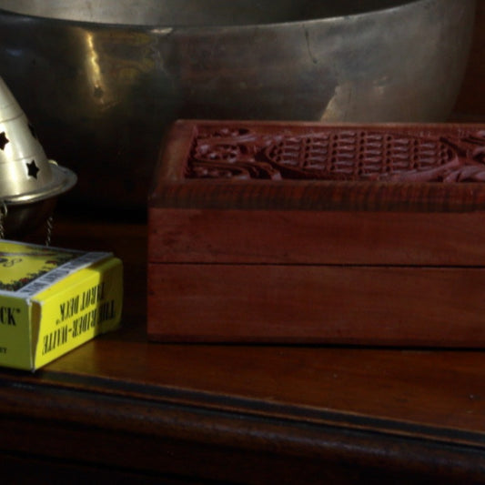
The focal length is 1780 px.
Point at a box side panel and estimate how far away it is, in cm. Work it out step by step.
Location: (78, 309)
Edge pixels: (35, 363), (121, 264)
Size in pixels = sqrt((121 - 35)^2 + (363 - 264)^2) = 131 px
True size: about 6.1 cm
Distance = focal length * true size / size in pixels = 1780 * 6.1 / 131 = 82.9 cm
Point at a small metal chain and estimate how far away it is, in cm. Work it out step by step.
Location: (49, 229)
Edge pixels: (47, 246), (51, 216)
Size in pixels = sqrt((51 - 47)^2 + (246 - 216)^2) = 30 px
True size: about 1.6 cm
Distance = focal length * true size / size in pixels = 1780 * 1.6 / 30 = 94.9 cm
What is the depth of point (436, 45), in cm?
103.4
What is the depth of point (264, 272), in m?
0.83
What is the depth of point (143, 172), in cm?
99.2
